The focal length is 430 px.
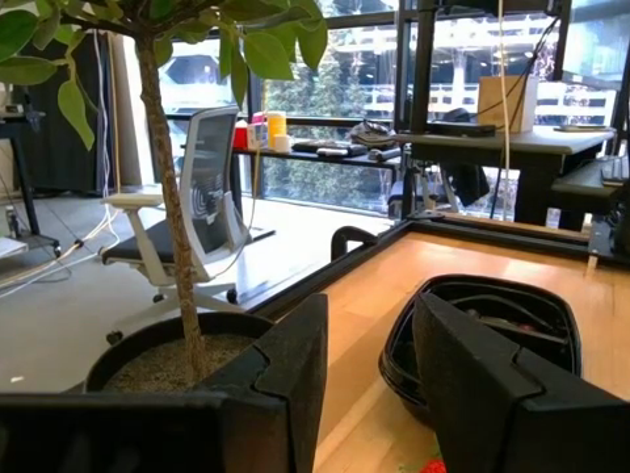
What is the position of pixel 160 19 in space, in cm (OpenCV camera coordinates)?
(-7.8, -11.0, 21.9)

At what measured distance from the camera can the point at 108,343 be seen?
2.052 metres

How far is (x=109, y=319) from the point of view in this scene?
88.87 inches

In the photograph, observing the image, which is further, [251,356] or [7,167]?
[7,167]

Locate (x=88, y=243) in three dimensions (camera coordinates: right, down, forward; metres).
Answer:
(-1.759, 0.057, 3.375)

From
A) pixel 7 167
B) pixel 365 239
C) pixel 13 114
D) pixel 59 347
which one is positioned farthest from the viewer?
pixel 7 167

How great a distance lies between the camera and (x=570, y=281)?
583 mm

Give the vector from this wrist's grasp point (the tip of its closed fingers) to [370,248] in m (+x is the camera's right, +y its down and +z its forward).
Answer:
(0.075, 0.000, 0.572)

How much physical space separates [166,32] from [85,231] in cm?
376.8

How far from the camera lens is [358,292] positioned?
1.839 feet

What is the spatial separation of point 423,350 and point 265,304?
0.418 m

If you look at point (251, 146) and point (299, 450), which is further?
point (251, 146)

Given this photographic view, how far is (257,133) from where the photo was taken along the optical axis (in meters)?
2.423

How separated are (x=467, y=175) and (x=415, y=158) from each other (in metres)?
1.719

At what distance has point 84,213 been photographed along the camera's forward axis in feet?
13.251

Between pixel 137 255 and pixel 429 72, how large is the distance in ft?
4.457

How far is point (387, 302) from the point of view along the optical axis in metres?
0.531

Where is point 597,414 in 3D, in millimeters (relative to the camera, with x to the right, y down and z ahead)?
(29, 18, 41)

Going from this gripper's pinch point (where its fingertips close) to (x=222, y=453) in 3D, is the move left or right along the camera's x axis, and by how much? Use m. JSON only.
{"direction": "left", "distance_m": 0.023}

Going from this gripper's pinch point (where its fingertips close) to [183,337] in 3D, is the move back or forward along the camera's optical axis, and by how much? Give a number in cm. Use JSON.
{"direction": "forward", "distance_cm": 19.2}

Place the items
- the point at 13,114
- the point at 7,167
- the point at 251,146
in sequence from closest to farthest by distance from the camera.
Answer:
the point at 251,146, the point at 13,114, the point at 7,167

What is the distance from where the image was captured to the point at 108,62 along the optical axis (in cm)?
405.6

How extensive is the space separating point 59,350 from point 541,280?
2108 millimetres

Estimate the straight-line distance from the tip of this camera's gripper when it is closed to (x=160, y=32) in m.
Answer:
0.189

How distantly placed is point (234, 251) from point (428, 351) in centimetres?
197.8

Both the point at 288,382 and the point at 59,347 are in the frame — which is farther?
the point at 59,347

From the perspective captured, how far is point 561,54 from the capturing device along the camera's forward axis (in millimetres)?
818
